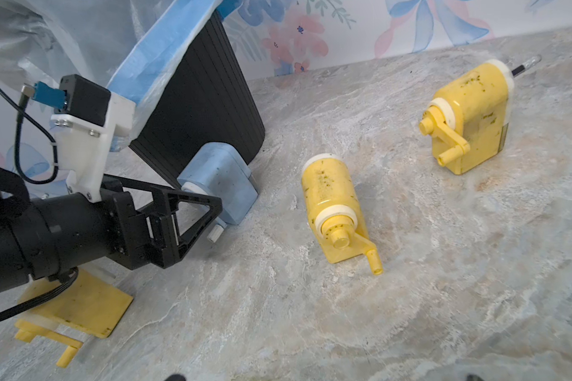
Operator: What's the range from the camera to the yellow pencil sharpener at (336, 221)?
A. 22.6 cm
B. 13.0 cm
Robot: A.
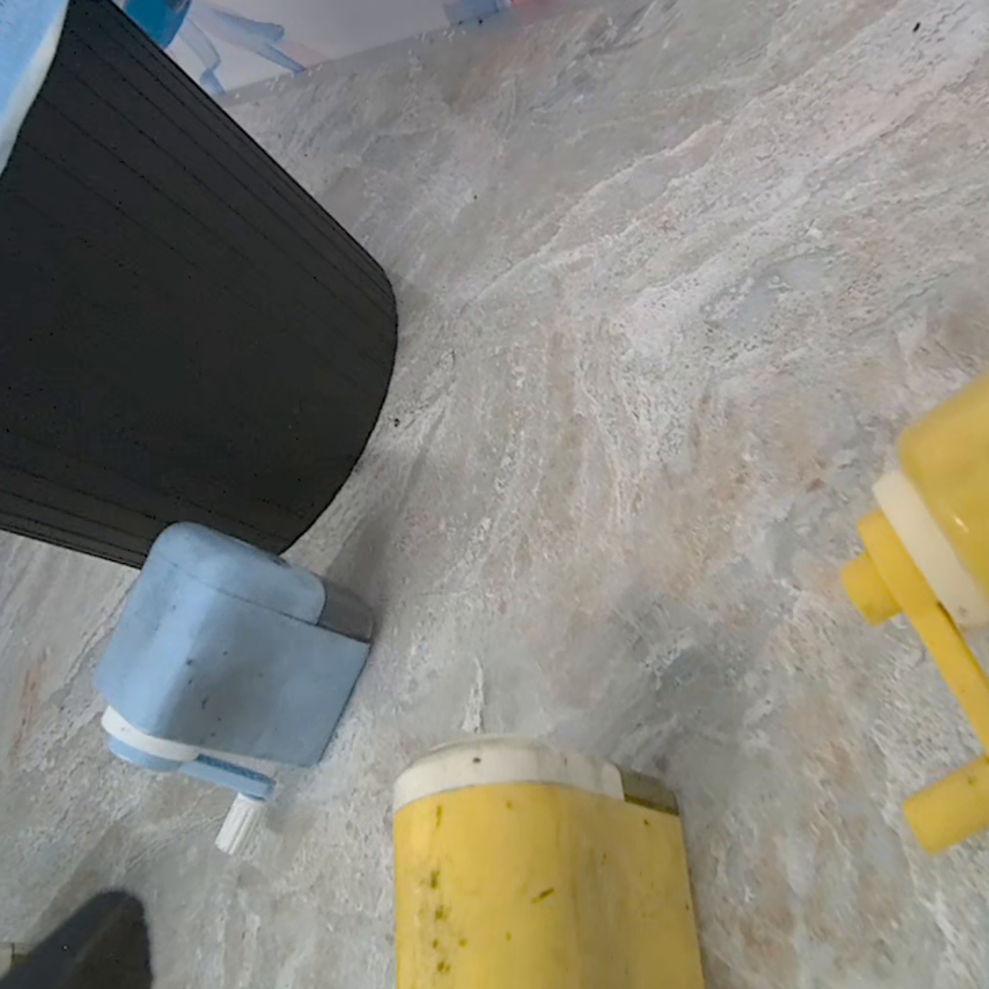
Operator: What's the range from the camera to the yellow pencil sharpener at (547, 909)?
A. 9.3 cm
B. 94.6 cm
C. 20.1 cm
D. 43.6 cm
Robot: C.
